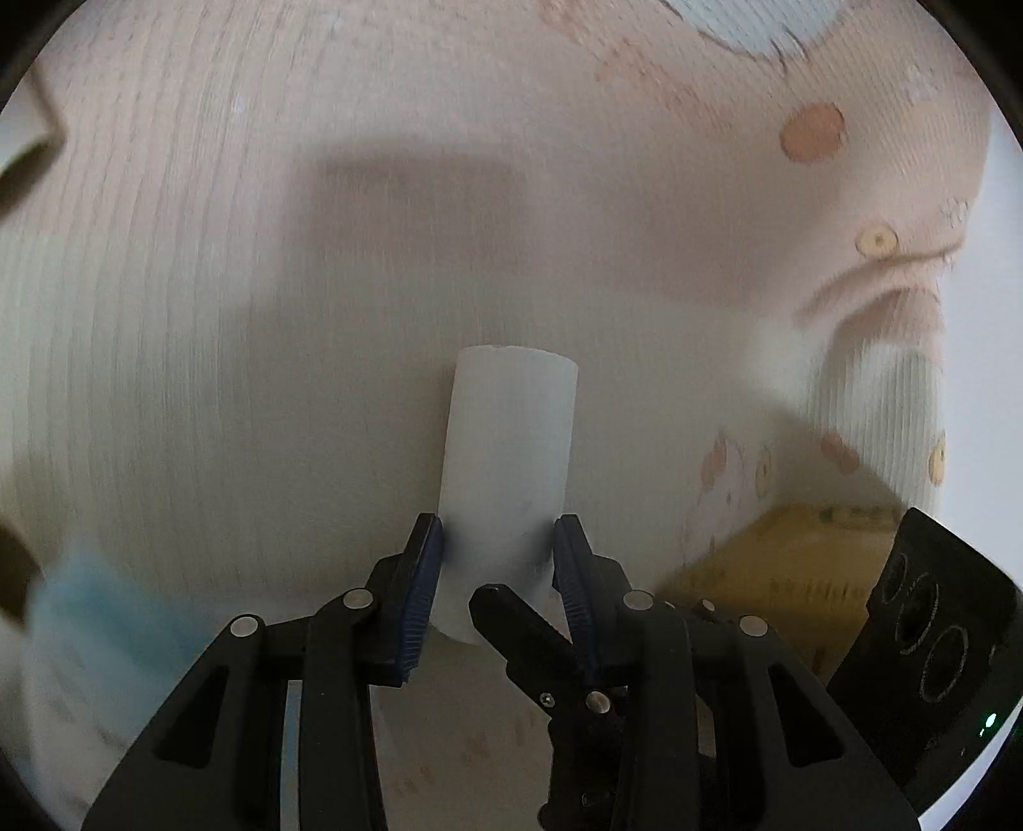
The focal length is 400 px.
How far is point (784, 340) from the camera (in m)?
0.33
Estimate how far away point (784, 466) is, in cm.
38.7
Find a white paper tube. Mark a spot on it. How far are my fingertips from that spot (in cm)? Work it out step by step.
Where the fingertips would meet: at (503, 525), depth ≈ 13.1 cm
White paper tube: at (509, 473), depth ≈ 12.5 cm
Ahead = object depth - fingertip depth = 12.5 - 13.1 = -0.6 cm
Right of the fingertips ≈ 0.2 cm
Down from the fingertips ≈ -1.8 cm
Straight-line distance = √(ahead² + right² + down²) = √((-0.6)² + 0.2² + (-1.8)²) = 1.9 cm
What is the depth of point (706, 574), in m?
0.26
